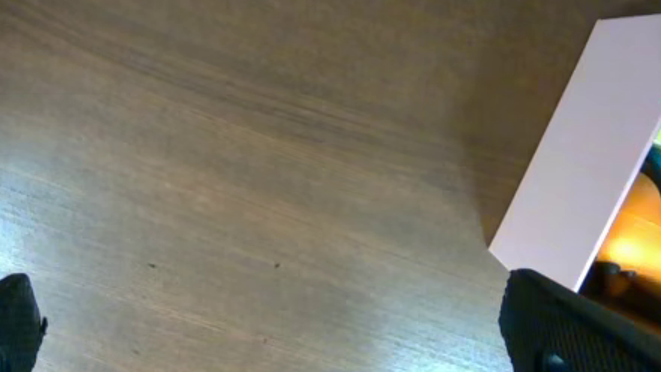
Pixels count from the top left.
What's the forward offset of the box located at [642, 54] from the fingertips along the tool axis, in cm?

about 20.7 cm

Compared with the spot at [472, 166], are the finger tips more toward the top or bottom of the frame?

bottom

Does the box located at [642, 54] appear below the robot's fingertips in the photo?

no

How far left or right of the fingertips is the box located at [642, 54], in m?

0.218 m right

